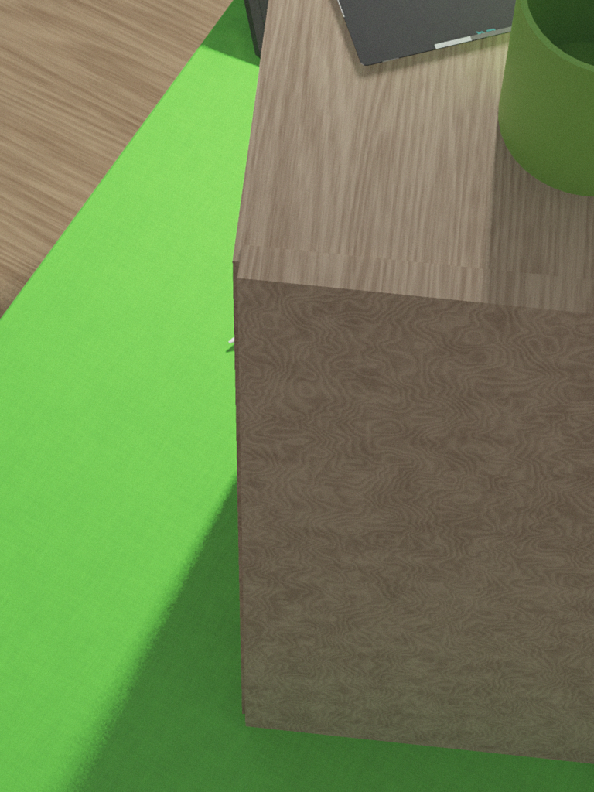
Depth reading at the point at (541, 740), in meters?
1.6 m
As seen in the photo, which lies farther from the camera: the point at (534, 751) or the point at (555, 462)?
the point at (534, 751)
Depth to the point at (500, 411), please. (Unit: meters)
1.1 m
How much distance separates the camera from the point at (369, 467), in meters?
1.2 m
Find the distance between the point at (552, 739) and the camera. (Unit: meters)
1.6 m
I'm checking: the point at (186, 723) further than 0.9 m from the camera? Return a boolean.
true
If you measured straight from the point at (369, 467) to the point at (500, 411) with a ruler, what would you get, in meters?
0.1 m
